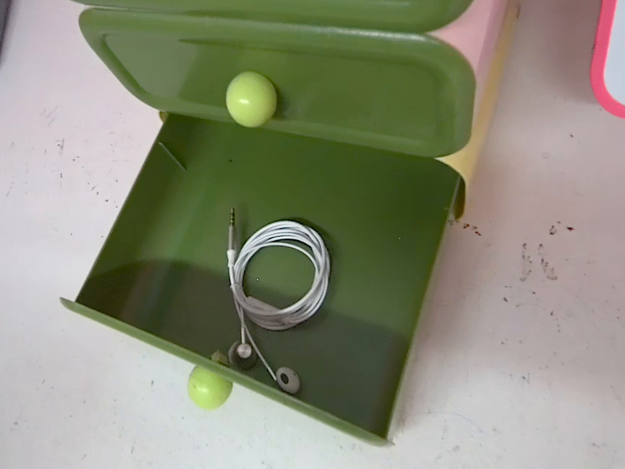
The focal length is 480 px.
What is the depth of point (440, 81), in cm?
18.1
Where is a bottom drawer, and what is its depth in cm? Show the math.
Position in the image: (374, 199)
Endpoints: (134, 183), (419, 308)
Size in pixels = √((419 − 134)² + (308 − 183)²) = 311 px
Real size ≈ 19.6 cm
Depth = focal length × real size / size in pixels = 480 × 19.6 / 311 = 30.3 cm
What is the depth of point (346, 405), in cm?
27.1
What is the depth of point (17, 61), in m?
0.495
